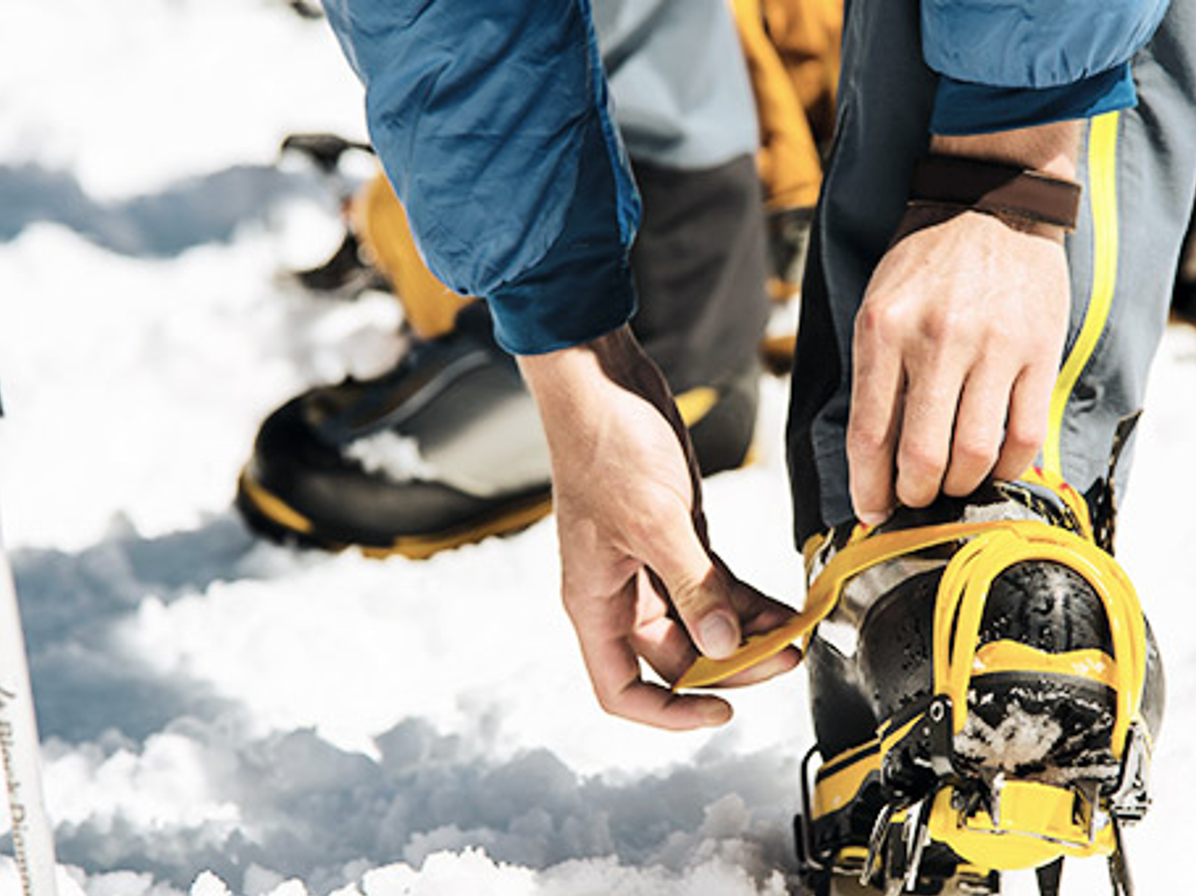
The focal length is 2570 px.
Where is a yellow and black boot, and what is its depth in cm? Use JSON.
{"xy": [971, 694], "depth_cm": 102.5}
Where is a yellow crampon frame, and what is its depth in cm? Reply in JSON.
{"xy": [942, 716], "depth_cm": 102.9}
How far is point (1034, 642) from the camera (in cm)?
102.4
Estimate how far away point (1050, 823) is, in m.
1.028
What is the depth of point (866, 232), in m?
1.160
